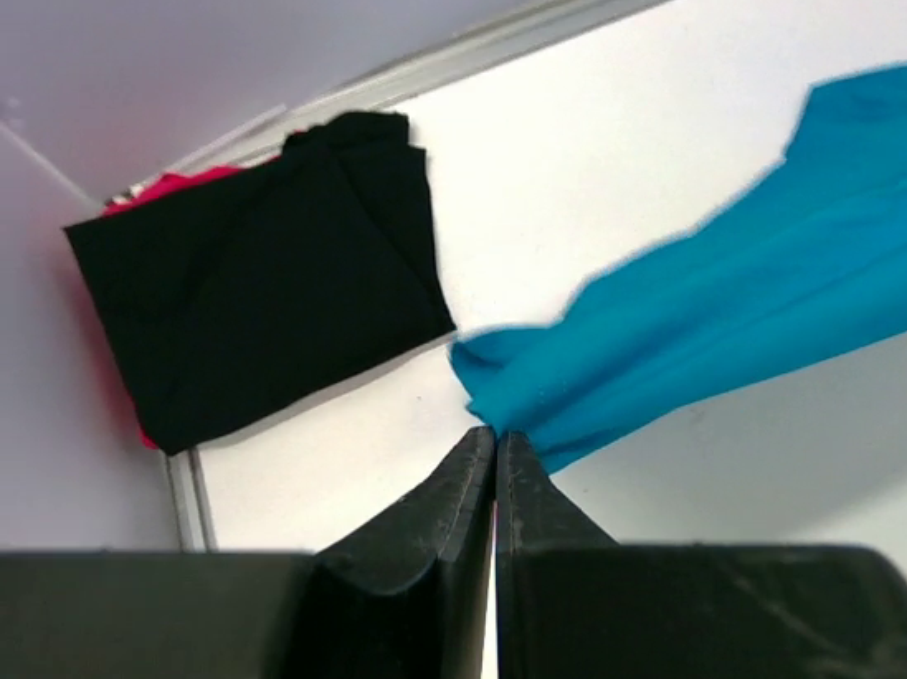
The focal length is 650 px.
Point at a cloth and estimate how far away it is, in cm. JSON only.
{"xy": [248, 289], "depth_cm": 53.6}
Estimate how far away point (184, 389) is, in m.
0.519
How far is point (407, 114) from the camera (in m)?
0.645
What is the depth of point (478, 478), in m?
0.108
